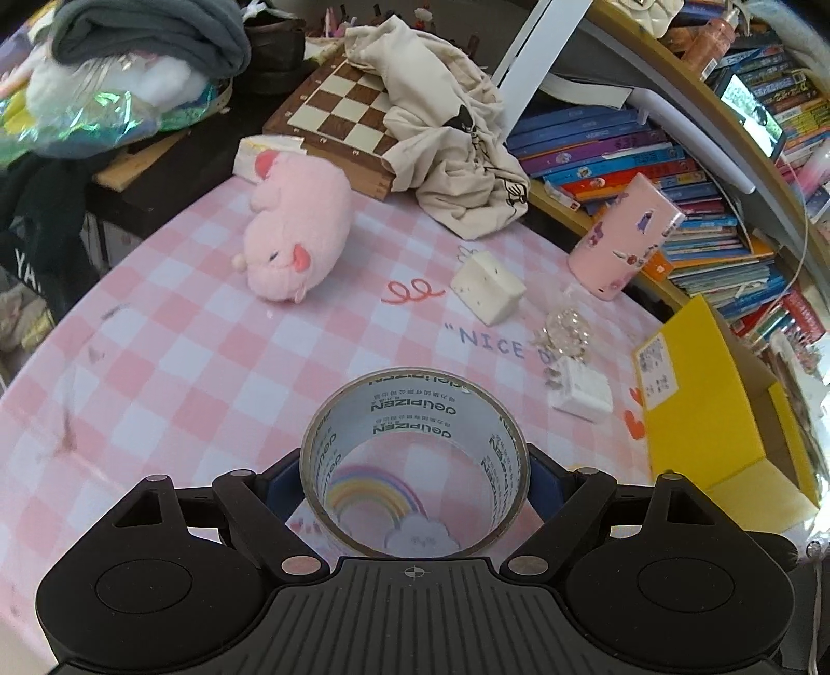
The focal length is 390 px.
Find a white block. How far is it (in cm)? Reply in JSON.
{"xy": [485, 284], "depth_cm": 31.3}
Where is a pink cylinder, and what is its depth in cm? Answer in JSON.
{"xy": [626, 235], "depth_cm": 40.1}
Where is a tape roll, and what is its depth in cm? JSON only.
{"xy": [430, 402], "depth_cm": 15.7}
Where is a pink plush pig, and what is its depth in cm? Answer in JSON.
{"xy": [298, 230], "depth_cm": 22.0}
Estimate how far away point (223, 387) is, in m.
0.201
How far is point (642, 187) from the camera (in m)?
0.367
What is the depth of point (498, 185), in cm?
42.8
